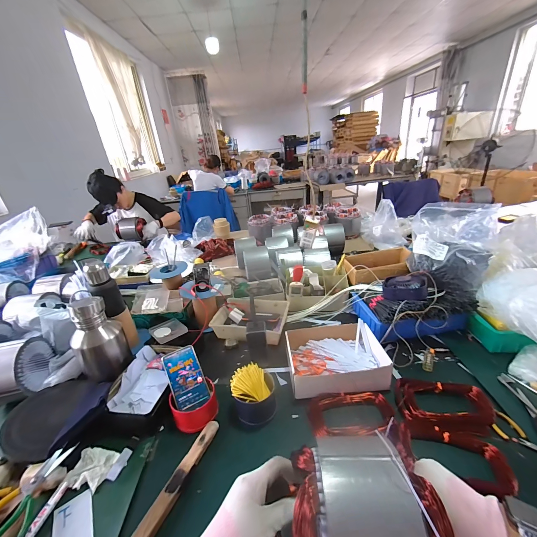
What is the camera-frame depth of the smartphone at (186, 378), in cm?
61.4
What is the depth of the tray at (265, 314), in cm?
88.9
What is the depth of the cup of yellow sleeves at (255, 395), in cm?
60.1
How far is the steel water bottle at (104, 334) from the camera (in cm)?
69.8
